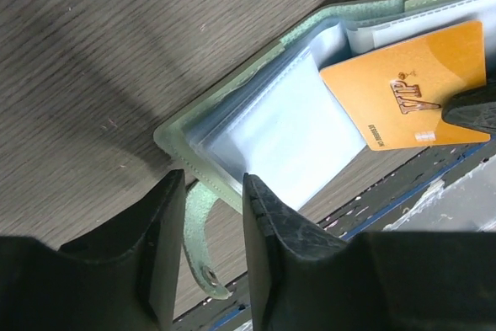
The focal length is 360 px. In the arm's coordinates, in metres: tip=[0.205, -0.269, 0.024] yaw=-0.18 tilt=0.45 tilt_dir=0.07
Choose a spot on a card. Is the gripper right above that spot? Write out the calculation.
Card: at (392, 86)
Spot straight below the gripper: (208, 173)
Gap right in the picture ~ 0.077 m
Gap up in the picture ~ 0.028 m
Picture right, in the arm's axes = (cos(yaw), sin(yaw)) = (cos(-0.18), sin(-0.18)) = (0.984, -0.179)
Picture up, in the arm's axes = (-sin(yaw), cos(yaw)) = (0.179, 0.984)
Move = gap right * picture right + gap up * picture up = 0.077 * (0.984, -0.179) + 0.028 * (0.179, 0.984) = (0.081, 0.014) m
New position = tip + move = (0.205, -0.269) + (0.081, 0.014) = (0.286, -0.255) m
Distance to move = sqrt(0.081**2 + 0.014**2) = 0.082 m
Lined up (within 0.02 m)? 0.082 >= 0.02, so no
